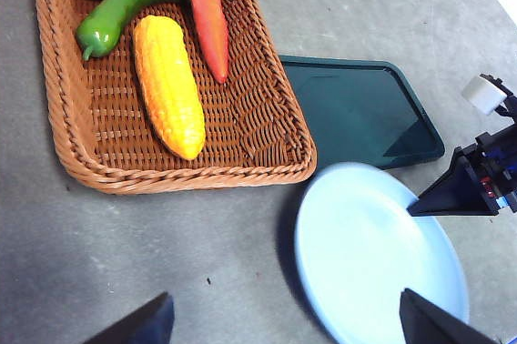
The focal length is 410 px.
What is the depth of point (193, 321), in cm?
30.7
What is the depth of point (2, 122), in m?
0.312
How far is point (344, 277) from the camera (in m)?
0.386
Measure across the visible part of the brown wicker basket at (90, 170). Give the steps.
True span ~ 20.1 cm
Edges: (46, 91), (286, 75)
Apparent span = sqrt((286 - 46)**2 + (91 - 75)**2) = 241 px
